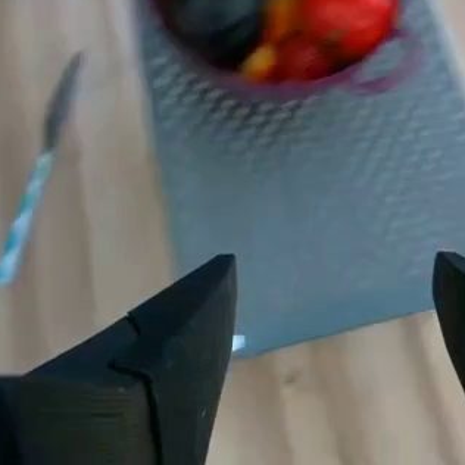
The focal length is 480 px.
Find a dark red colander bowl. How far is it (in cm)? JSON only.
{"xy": [278, 90], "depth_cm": 25.7}
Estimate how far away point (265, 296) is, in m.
0.285
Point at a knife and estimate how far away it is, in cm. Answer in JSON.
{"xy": [62, 97], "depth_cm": 45.7}
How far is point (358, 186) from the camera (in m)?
0.312
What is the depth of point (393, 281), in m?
0.295
